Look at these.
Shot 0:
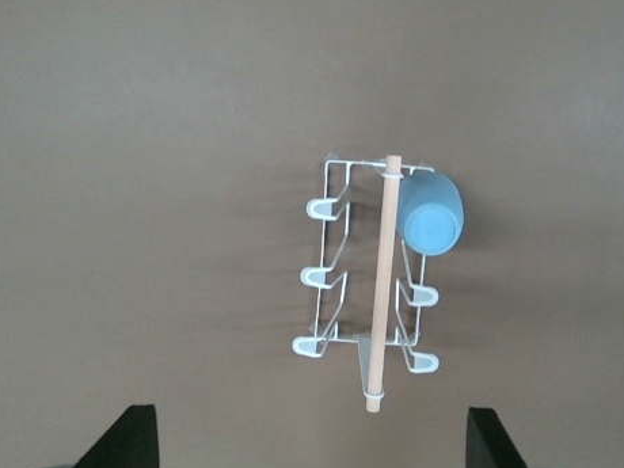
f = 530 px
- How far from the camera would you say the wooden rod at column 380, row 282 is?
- Approx. 492 millimetres
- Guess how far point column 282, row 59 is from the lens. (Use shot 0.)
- Approx. 634 millimetres
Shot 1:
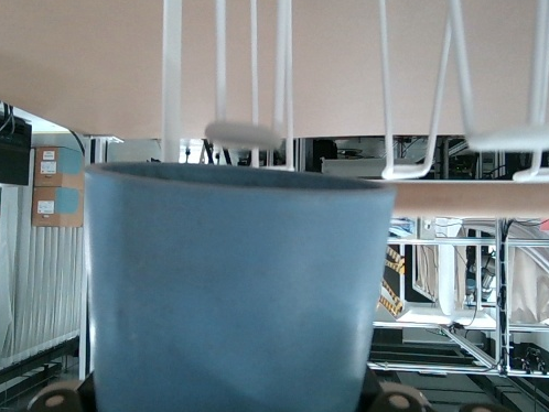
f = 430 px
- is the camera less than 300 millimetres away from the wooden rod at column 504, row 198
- Yes
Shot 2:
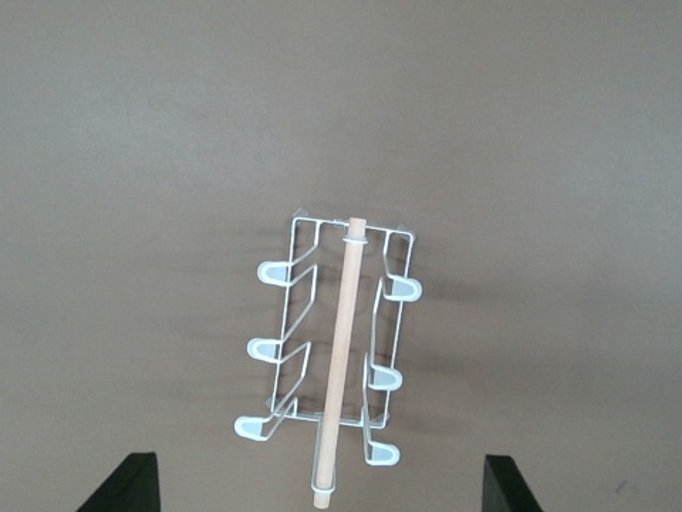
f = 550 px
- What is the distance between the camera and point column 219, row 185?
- Approx. 612 millimetres
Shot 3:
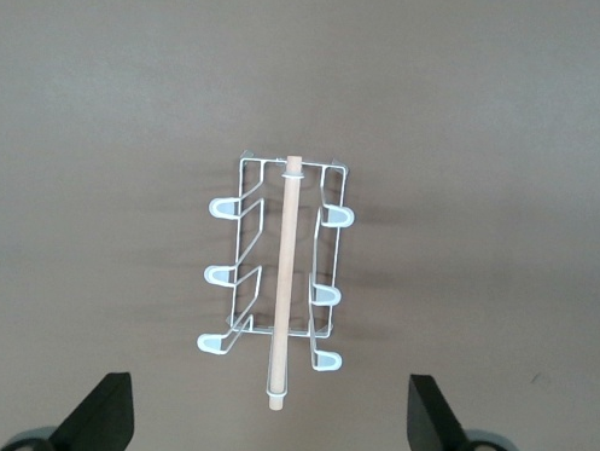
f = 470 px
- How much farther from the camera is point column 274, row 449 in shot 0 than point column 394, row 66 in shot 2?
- 122 millimetres
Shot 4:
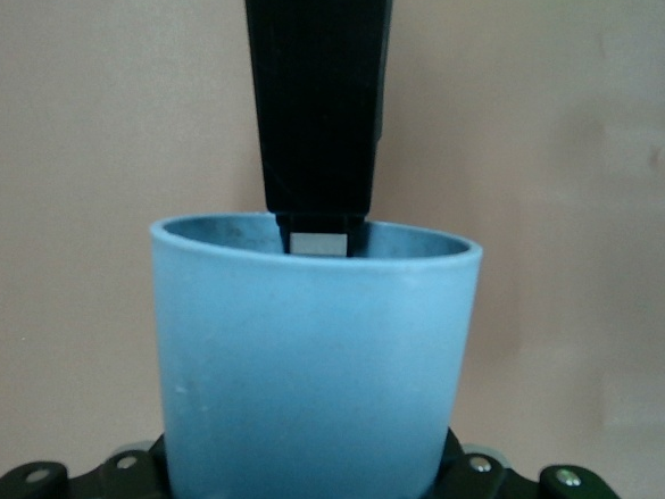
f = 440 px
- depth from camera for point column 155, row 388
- Approx. 406 millimetres
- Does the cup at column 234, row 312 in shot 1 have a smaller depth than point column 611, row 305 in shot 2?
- Yes
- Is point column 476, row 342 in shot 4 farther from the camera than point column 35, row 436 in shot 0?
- No
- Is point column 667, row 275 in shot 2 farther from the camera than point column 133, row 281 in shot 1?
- Yes
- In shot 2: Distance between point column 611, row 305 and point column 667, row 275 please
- Approx. 71 millimetres
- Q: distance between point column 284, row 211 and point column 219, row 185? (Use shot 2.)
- Approx. 77 millimetres
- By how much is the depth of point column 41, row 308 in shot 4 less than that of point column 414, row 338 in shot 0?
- 285 millimetres
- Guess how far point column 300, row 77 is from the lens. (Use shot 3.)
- Approx. 576 millimetres
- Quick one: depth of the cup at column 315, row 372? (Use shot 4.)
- Approx. 82 millimetres
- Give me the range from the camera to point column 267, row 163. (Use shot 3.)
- Approx. 592 millimetres
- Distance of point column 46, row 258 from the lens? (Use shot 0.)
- Approx. 693 millimetres
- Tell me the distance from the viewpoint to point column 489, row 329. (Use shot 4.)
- Approx. 471 millimetres
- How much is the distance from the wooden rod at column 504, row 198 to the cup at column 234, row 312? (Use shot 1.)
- Approx. 117 millimetres
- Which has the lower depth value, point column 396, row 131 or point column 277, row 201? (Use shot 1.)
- Point column 277, row 201
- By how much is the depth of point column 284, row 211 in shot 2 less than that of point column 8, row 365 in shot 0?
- 107 millimetres
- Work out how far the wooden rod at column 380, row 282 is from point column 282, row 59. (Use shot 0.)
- Approx. 309 millimetres
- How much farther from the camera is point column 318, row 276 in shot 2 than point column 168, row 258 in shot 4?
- 533 millimetres
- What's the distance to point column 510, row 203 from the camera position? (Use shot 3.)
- Approx. 606 millimetres
